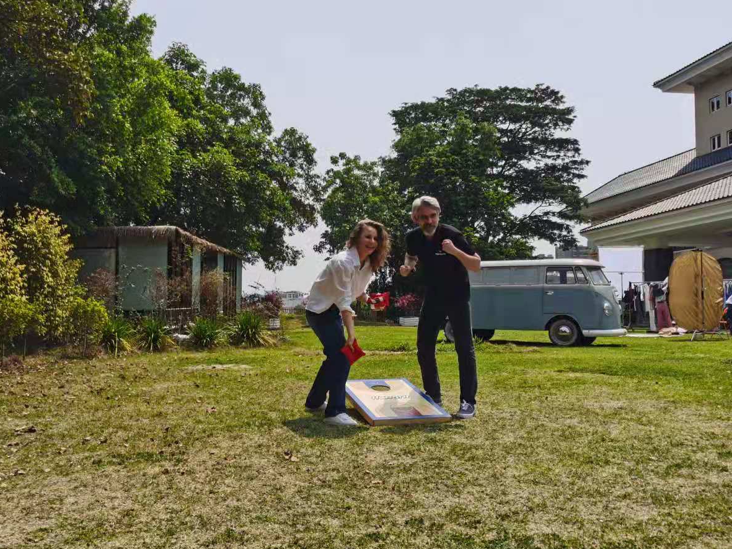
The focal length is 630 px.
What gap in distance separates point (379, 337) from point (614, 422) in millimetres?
12021

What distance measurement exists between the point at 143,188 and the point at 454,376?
11.8 metres

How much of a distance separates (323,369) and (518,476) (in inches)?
87.6

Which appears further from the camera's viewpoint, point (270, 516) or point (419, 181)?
point (419, 181)

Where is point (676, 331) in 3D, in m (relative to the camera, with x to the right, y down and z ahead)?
(8.86, 1.63, 18.10)

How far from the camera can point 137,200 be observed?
1711 cm

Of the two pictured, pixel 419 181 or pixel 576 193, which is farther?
pixel 576 193

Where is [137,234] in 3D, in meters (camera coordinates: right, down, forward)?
(-6.10, -1.06, 16.64)

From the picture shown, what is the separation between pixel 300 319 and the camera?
101 ft

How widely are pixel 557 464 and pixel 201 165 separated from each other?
20072mm

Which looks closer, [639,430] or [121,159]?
[639,430]

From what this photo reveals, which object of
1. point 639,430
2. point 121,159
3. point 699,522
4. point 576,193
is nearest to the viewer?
point 699,522

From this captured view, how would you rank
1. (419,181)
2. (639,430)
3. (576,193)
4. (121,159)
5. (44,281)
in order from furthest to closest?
(576,193), (419,181), (121,159), (44,281), (639,430)

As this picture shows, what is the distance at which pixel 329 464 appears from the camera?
3.79 metres

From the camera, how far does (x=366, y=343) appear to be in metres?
14.2

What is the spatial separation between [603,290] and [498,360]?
5.18 meters

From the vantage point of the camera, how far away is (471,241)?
29479 mm

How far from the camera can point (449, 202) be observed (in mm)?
30586

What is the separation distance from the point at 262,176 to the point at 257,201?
3.67 feet

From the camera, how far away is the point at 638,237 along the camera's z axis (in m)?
26.5

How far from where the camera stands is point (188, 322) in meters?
16.3

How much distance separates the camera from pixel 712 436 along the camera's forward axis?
4.43 m

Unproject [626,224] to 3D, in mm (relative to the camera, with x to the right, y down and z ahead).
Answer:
(10730, -2047, 26110)
